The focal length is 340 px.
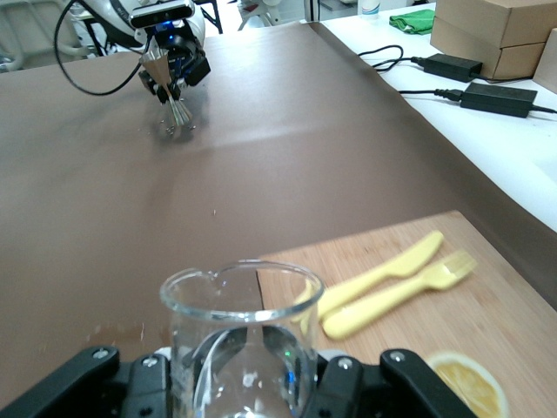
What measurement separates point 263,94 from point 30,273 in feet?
1.774

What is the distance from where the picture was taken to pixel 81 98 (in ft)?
2.823

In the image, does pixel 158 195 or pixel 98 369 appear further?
pixel 158 195

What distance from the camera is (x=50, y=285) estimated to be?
39.5cm

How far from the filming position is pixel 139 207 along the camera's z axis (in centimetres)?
48.7

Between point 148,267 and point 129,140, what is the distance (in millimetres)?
352

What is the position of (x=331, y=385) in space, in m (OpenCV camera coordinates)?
(0.015, 0.052, 0.099)

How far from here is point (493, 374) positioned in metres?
0.253

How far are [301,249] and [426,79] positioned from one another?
22.07 inches

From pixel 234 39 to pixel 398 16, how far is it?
20.75 inches

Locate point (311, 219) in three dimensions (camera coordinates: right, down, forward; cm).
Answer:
(3.9, 1.1, 42.9)

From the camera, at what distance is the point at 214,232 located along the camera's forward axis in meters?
0.430

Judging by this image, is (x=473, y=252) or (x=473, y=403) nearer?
(x=473, y=403)

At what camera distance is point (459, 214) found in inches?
15.05

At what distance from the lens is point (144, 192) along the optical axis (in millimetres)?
514

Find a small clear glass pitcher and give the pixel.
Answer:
[239,335]

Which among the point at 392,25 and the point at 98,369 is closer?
the point at 98,369

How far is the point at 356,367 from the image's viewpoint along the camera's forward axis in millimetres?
110
